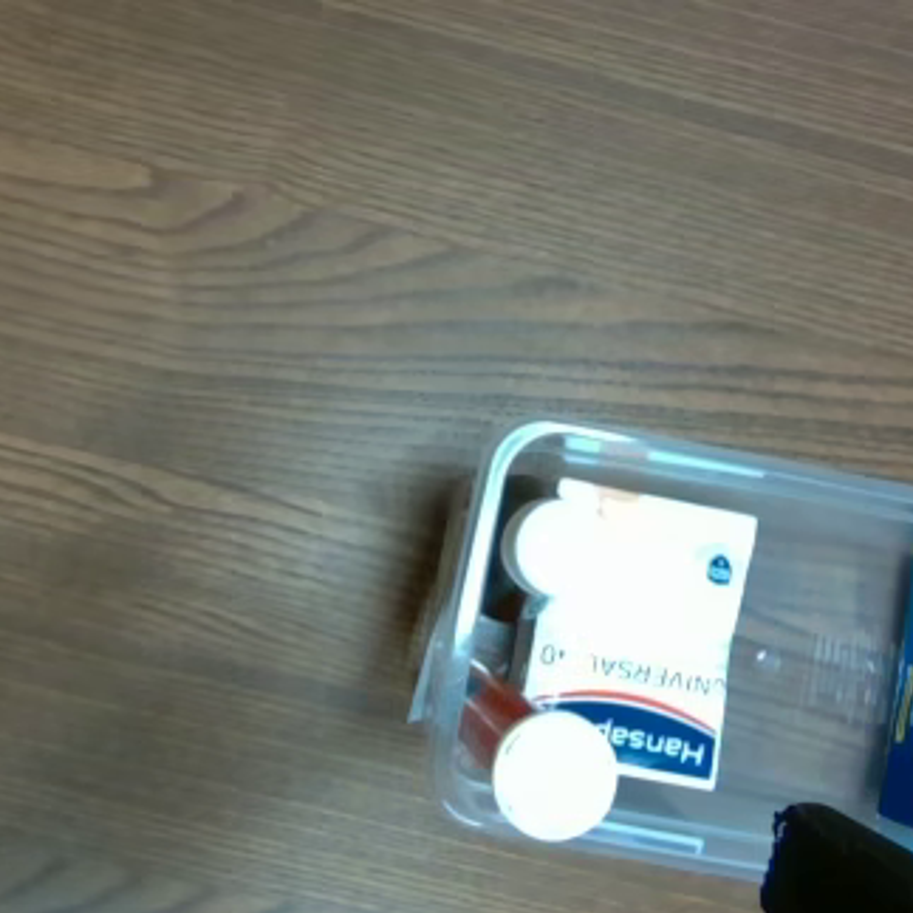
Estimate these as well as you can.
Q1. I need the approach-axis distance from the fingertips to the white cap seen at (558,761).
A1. 12 cm

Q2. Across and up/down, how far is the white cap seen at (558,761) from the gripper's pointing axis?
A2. 6 cm right, 10 cm down

